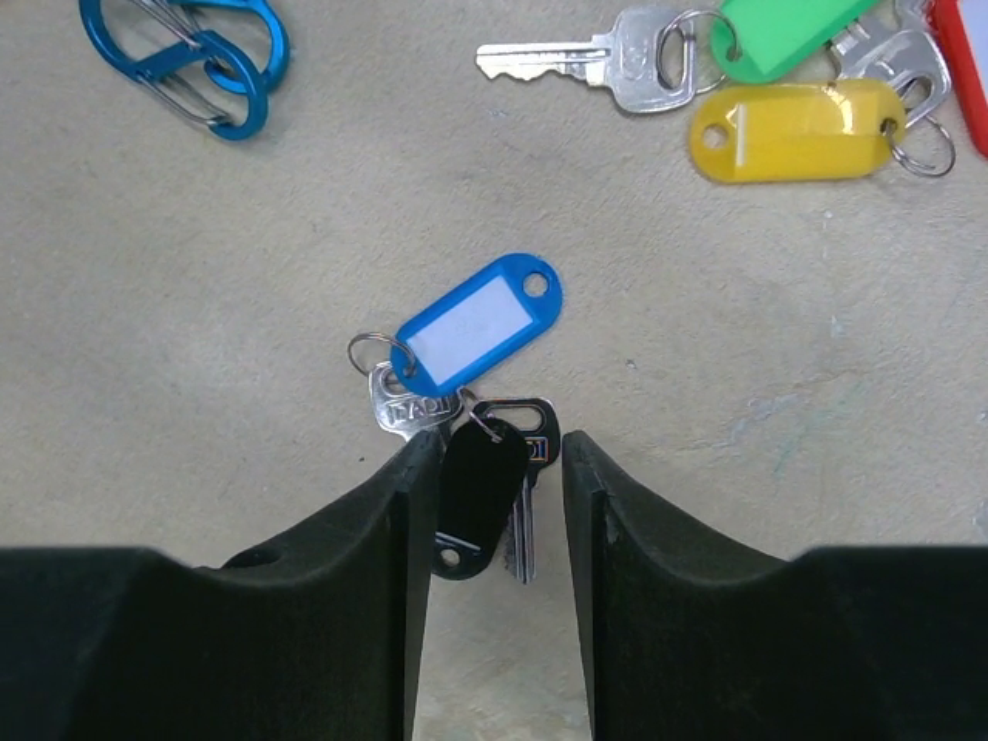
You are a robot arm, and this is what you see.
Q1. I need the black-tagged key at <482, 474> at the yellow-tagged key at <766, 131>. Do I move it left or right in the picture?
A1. right

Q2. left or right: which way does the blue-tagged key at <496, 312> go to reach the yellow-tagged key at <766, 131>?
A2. right

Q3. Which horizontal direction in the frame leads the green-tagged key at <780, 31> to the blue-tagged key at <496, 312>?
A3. left

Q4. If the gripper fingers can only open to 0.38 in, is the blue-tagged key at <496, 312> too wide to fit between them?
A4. yes

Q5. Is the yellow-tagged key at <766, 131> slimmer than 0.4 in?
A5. no

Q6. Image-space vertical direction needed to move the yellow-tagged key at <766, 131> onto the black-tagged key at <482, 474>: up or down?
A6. down

